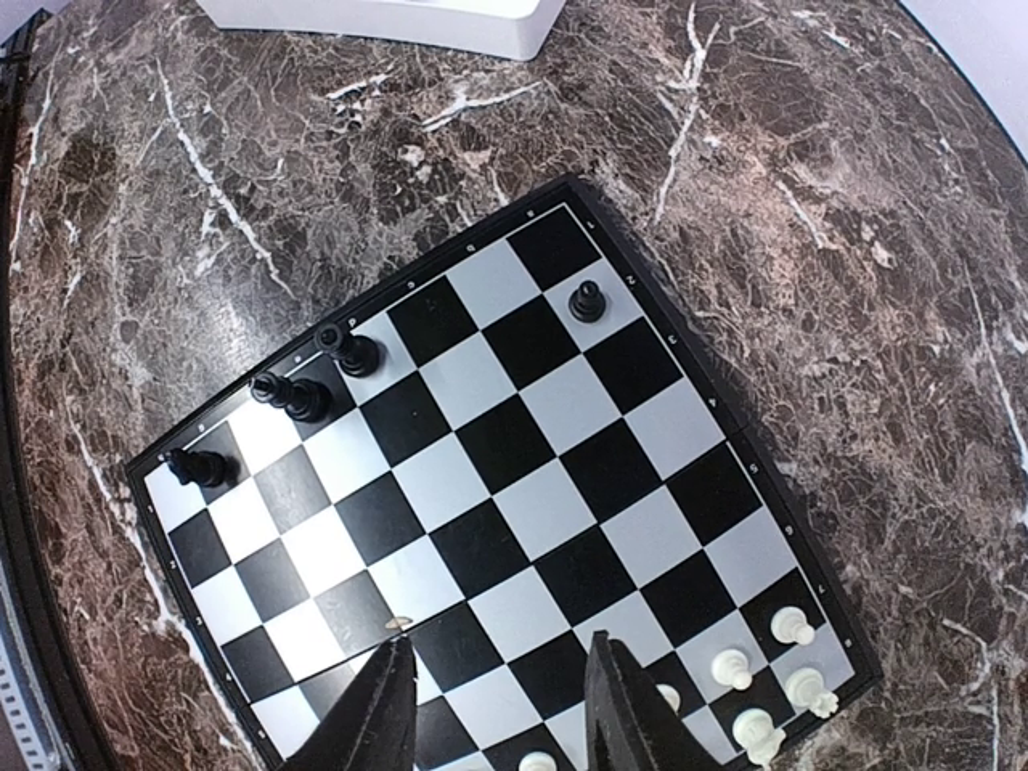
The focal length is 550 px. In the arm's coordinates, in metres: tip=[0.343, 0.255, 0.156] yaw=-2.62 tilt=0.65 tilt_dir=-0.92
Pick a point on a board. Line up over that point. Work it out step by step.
Board: at (540, 477)
Where the gripper would land: (531, 573)
Gap right in the picture ≈ 0.004 m
Gap up in the picture ≈ 0.039 m
Picture right, in the arm's axes = (cos(yaw), sin(yaw)) = (cos(-2.62), sin(-2.62)) = (-0.867, -0.498)
Picture up, in the arm's axes = (-sin(yaw), cos(yaw)) = (0.498, -0.867)
Move = gap right × picture right + gap up × picture up = 0.004 × (-0.867, -0.498) + 0.039 × (0.498, -0.867) = (0.016, -0.036) m
Target = tip + move = (0.343, 0.255) + (0.016, -0.036) = (0.359, 0.219) m
Distance to move = √(0.016² + (-0.036)²) = 0.039 m
Already lined up (within 0.02 m)? 0.039 ≥ 0.02, so no
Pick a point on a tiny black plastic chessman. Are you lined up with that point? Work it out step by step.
Tiny black plastic chessman: at (358, 357)
Where the gripper would land: (531, 573)
Gap right in the picture ≈ -0.072 m
Gap up in the picture ≈ 0.090 m
Picture right, in the arm's axes = (cos(yaw), sin(yaw)) = (cos(-2.62), sin(-2.62)) = (-0.867, -0.498)
Picture up, in the arm's axes = (-sin(yaw), cos(yaw)) = (0.498, -0.867)
Move = gap right × picture right + gap up × picture up = -0.072 × (-0.867, -0.498) + 0.090 × (0.498, -0.867) = (0.107, -0.042) m
Target = tip + move = (0.343, 0.255) + (0.107, -0.042) = (0.450, 0.213) m
Distance to move = √(0.107² + (-0.042)²) = 0.115 m
Lined up (within 0.02 m)? 0.115 ≥ 0.02, so no
